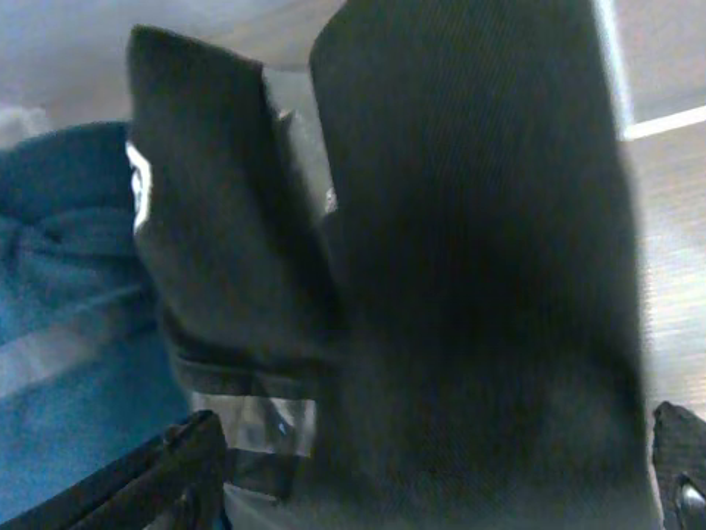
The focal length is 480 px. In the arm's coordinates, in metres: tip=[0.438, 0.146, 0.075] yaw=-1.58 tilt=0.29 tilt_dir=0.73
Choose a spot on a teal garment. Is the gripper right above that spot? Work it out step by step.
Teal garment: at (44, 258)
Going straight down, the gripper lands at: (434, 389)
Error right in the image ≈ -0.106 m
Error up in the image ≈ 0.027 m
Image right, in the arm's axes = (cos(yaw), sin(yaw)) = (cos(-1.58), sin(-1.58)) = (-0.009, -1.000)
Image up, in the arm's axes = (-sin(yaw), cos(yaw)) = (1.000, -0.009)
Move = error right × image right + error up × image up = -0.106 × (-0.009, -1.000) + 0.027 × (1.000, -0.009) = (0.028, 0.106) m
Goal = tip + move = (0.438, 0.146) + (0.028, 0.106) = (0.466, 0.252) m
Distance to move = √(0.028² + 0.106²) = 0.110 m
Lined up (within 0.02 m)? 0.110 ≥ 0.02, so no
